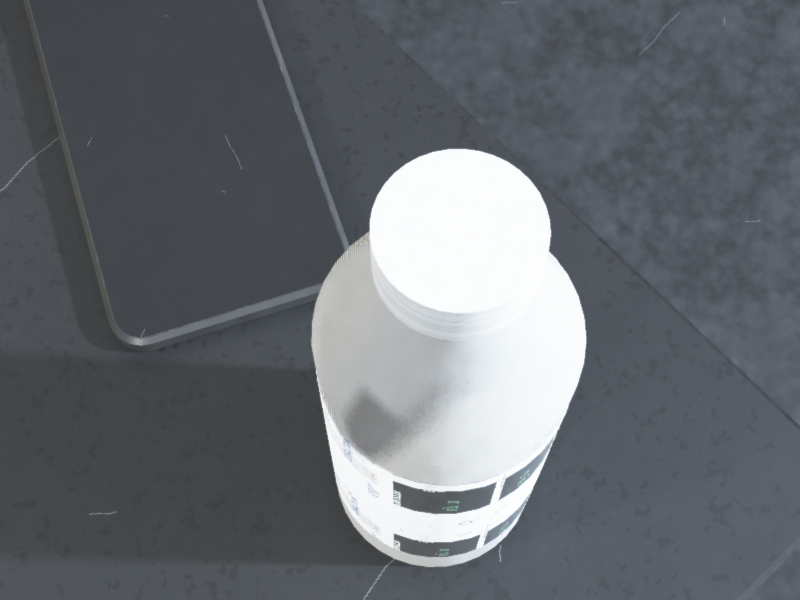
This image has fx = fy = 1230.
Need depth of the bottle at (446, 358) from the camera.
approx. 218 mm
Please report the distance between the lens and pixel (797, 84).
approx. 1131 mm
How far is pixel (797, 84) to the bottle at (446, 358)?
approx. 1003 mm
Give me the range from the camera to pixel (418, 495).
approx. 263 mm
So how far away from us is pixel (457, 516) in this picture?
approx. 280 mm
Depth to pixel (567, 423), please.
approx. 356 mm
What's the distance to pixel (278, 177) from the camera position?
approx. 376 mm
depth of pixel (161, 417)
approx. 356 mm
